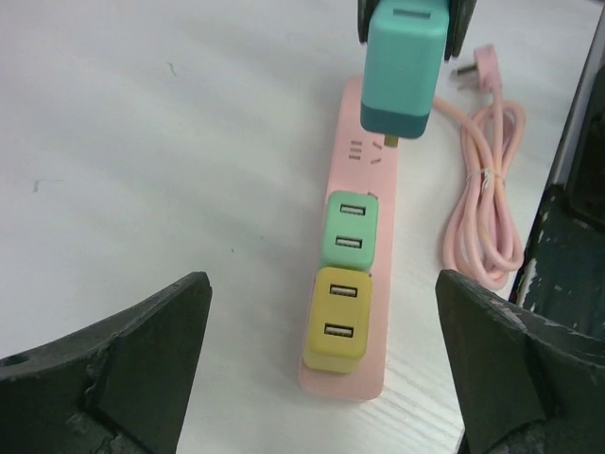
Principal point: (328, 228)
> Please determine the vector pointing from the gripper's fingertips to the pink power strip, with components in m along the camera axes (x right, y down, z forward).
[0.018, -0.078, 0.131]
